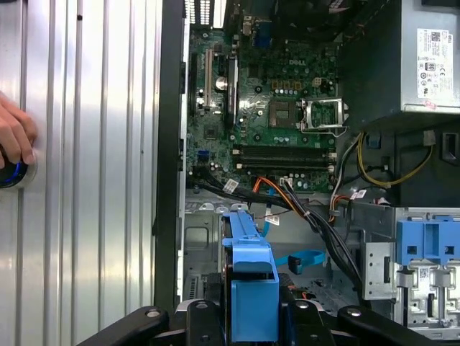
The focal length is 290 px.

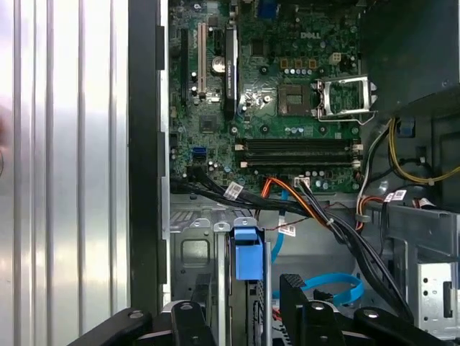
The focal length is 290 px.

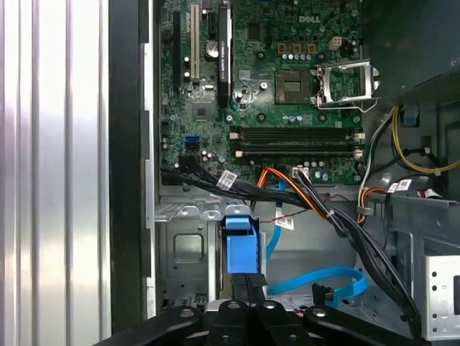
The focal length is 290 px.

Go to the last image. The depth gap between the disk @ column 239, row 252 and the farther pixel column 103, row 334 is 151 mm.
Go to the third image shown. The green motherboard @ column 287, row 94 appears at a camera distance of 346 mm.
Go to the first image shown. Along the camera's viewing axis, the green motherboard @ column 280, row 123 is 443 mm out.
